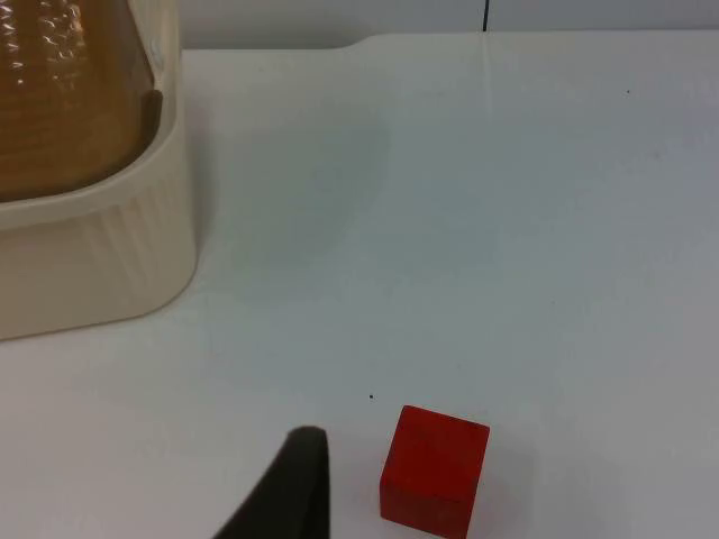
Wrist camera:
Say the depth of the block at [435, 473]. Use centimetres.
=> 34.7
Say the depth of the point at [327, 264]. Use centimetres.
=> 52.0
Say the depth of the point at [146, 111]. Use centimetres.
=> 43.4
Say the depth of the point at [318, 334]. Use centimetres.
=> 47.5
Say the depth of the point at [266, 185]. Use centimetres.
=> 58.4
Say the depth of the point at [509, 372]. Use centimetres.
=> 44.9
